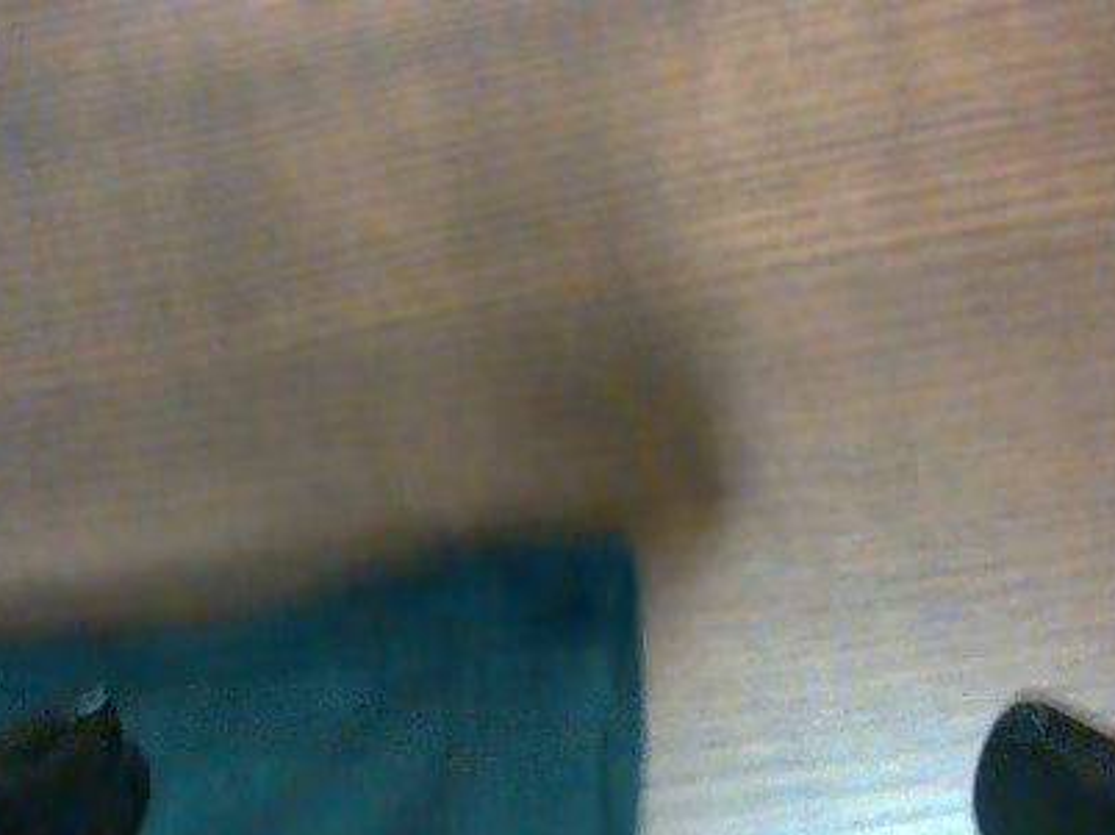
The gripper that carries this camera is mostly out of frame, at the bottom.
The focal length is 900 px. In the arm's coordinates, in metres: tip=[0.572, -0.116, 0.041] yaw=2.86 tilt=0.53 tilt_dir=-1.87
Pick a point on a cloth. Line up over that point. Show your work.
Cloth: pixel (386, 733)
Going straight down, the gripper lands at: (552, 752)
Error right in the image ≈ -0.026 m
Error up in the image ≈ 0.003 m
Image right, in the arm's axes = (cos(yaw), sin(yaw)) = (cos(2.86), sin(2.86)) = (-0.961, 0.278)
Image up, in the arm's axes = (-sin(yaw), cos(yaw)) = (-0.278, -0.961)
Move = error right × image right + error up × image up = -0.026 × (-0.961, 0.278) + 0.003 × (-0.278, -0.961) = (0.024, -0.010) m
New position = tip + move = (0.572, -0.116) + (0.024, -0.010) = (0.596, -0.126) m
Distance to move = √(0.024² + (-0.010)²) = 0.026 m
Lined up already (within 0.02 m)? 0.026 ≥ 0.02, so no
